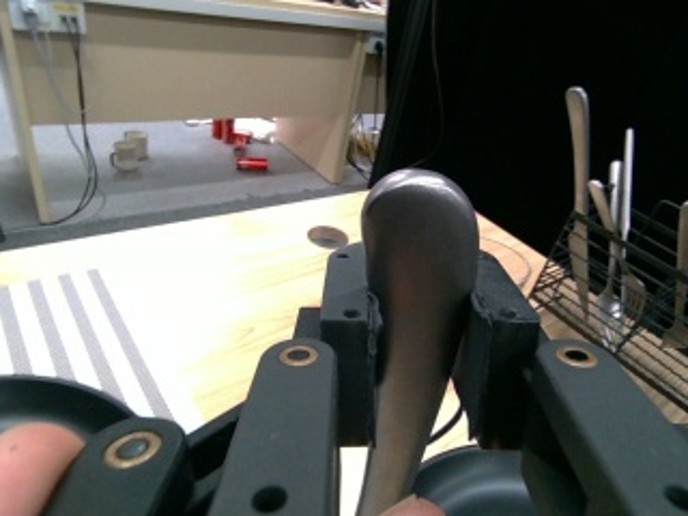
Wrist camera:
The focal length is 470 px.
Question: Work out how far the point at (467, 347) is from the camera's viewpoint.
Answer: Depth: 9.0 centimeters.

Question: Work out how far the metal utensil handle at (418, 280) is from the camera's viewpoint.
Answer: Depth: 8.6 centimeters.

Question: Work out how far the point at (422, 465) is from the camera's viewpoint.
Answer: Depth: 28.3 centimeters.

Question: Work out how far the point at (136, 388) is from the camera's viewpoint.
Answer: Depth: 34.1 centimeters.

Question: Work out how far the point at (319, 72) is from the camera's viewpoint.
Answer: Depth: 184.9 centimeters.

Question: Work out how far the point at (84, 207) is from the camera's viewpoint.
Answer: Depth: 169.0 centimeters.

